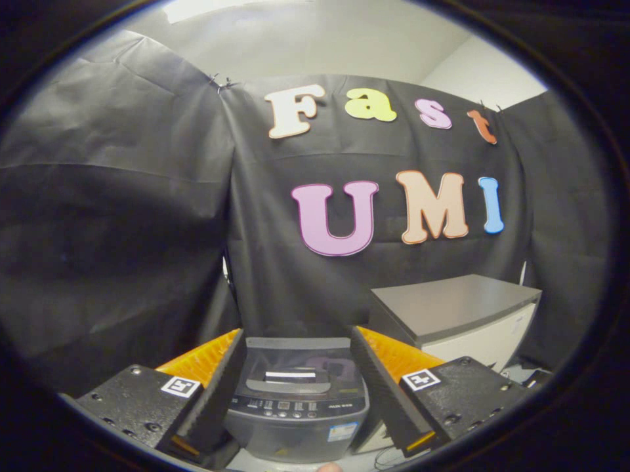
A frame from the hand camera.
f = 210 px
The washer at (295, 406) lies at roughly 283 millimetres from the camera.
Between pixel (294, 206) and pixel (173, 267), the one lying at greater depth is pixel (294, 206).
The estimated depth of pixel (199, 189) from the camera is 522 millimetres.
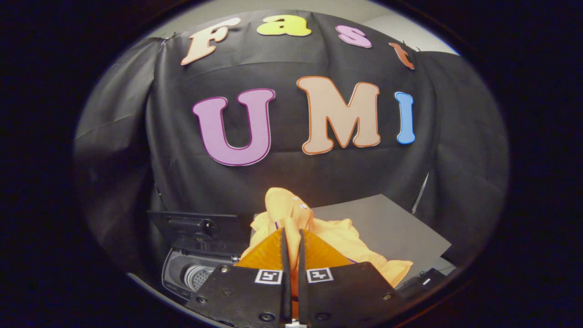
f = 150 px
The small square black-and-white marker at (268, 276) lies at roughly 57 millimetres from the camera.
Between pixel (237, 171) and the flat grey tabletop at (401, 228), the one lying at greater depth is pixel (237, 171).
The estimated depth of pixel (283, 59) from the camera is 372 millimetres.
